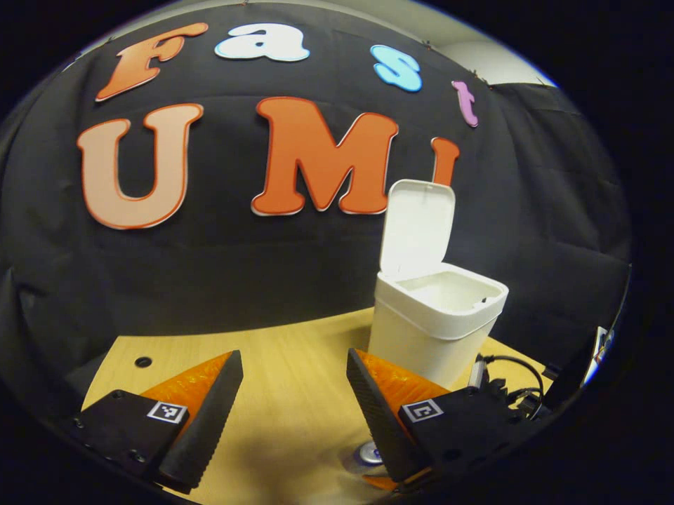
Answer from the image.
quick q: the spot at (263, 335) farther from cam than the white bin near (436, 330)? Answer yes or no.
yes
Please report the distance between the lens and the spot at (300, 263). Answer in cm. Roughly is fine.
Roughly 59 centimeters from the viewpoint.
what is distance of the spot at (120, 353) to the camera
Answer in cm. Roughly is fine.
33 centimeters or so.
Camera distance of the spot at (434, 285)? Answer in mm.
494 millimeters from the camera.
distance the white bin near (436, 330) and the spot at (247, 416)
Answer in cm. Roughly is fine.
It's about 38 centimeters.
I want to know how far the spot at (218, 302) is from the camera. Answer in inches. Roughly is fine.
It's roughly 20 inches from the lens.
